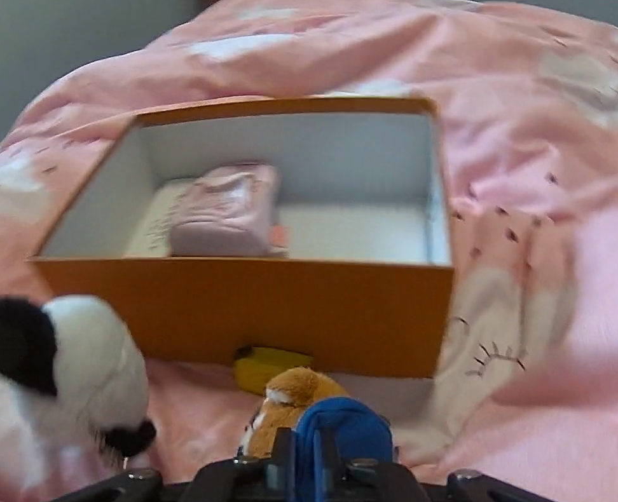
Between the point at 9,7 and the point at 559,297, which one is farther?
the point at 9,7

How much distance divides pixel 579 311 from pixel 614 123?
41.3 centimetres

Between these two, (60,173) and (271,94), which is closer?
(60,173)

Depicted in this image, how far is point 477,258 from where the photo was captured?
393 mm

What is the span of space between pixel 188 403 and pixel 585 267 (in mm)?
300

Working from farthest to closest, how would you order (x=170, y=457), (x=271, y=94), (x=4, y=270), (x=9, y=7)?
(x=9, y=7) > (x=271, y=94) > (x=4, y=270) > (x=170, y=457)

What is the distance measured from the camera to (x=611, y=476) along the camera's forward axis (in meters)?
0.185

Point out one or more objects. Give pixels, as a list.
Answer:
- bear (295, 400)

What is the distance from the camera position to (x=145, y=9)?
1743mm

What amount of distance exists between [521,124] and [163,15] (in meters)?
1.863

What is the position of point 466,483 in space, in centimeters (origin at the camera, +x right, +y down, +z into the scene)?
(3.1, 4.4, 8.1)

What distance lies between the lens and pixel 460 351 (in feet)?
1.117

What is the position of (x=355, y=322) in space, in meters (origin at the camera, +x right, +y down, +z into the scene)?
(0.029, 0.045, 0.298)

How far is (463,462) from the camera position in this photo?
25.4cm

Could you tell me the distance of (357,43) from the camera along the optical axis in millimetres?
587

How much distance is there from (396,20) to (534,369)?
0.512 metres

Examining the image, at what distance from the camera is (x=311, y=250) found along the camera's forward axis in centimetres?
43.2

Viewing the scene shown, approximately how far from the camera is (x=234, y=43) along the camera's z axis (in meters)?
0.643
